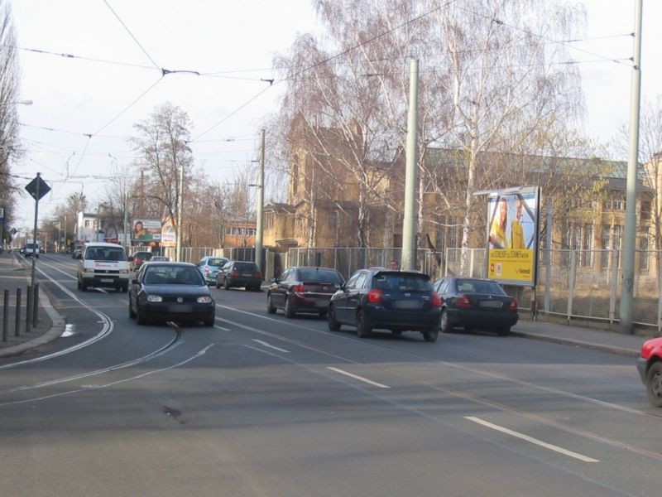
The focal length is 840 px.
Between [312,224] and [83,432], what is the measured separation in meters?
40.6

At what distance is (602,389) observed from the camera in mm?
12078

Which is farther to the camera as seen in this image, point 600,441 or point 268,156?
point 268,156

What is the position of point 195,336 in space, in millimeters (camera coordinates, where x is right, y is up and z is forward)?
(-2861, -1864, 17750)

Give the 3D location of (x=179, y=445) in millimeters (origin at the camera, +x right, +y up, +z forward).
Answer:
(-1344, -1749, 7469)

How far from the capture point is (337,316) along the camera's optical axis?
2034 centimetres

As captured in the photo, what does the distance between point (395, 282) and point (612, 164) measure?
2675 centimetres

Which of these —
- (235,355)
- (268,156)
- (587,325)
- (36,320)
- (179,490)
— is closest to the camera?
(179,490)

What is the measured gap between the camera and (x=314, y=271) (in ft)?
81.3

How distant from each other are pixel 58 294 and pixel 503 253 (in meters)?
17.3

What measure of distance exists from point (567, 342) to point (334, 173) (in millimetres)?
24685

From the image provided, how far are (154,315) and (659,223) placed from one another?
3316 centimetres

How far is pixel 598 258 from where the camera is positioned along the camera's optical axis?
24.2 metres

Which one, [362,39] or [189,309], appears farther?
[362,39]

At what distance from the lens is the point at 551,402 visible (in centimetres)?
1045

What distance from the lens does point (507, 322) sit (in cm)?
2203

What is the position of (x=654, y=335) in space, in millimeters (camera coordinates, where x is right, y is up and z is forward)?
(8223, -2222, 21359)

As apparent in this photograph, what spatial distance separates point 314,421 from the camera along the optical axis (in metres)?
8.72

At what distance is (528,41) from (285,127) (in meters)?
13.4

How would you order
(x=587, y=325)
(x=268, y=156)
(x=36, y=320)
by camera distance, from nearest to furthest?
(x=36, y=320)
(x=587, y=325)
(x=268, y=156)

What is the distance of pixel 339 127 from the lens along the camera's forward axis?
42406 millimetres

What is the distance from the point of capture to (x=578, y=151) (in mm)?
39719

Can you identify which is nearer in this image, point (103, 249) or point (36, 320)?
point (36, 320)
